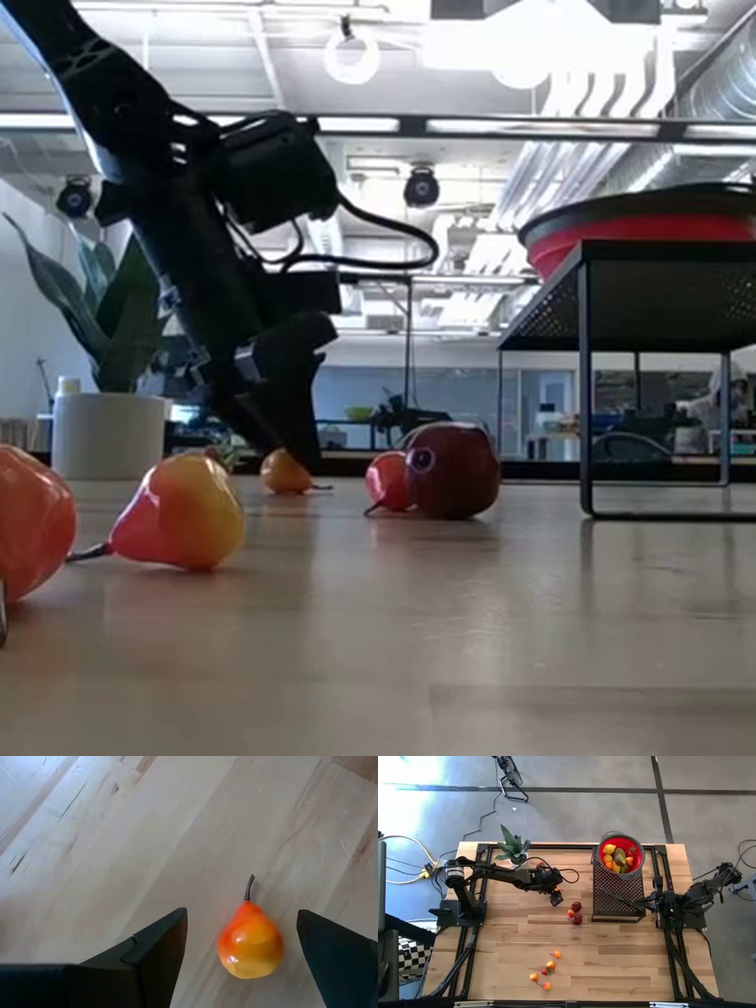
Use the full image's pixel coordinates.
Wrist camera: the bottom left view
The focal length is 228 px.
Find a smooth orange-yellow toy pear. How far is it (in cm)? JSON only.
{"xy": [251, 941], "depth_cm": 10.0}
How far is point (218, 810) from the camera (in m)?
0.134
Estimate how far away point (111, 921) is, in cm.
12.4
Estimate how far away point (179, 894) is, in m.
0.126
